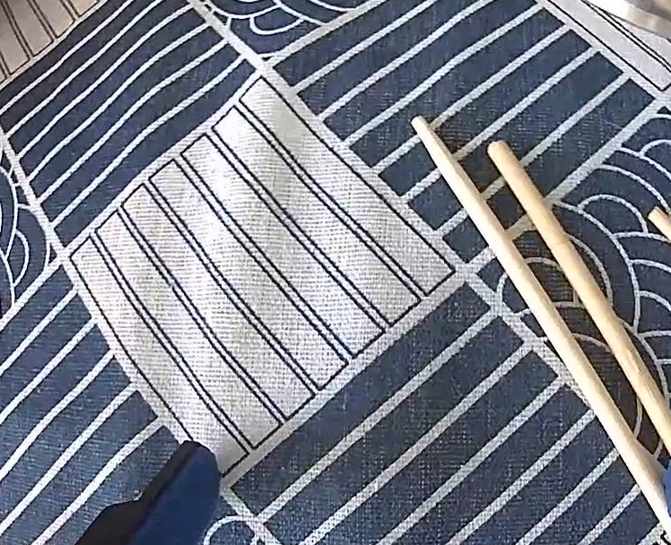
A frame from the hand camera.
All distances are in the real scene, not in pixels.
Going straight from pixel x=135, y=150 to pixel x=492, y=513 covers 12.6 centimetres.
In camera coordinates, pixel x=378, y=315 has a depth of 12.0 centimetres.
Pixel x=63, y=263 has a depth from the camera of 13.7 centimetres.
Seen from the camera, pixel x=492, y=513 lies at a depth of 10.6 centimetres.
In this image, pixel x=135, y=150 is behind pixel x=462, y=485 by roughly 3.3 centimetres.
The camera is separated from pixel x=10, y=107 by 15.6 centimetres.
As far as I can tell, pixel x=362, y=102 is 13.5 centimetres from the camera.
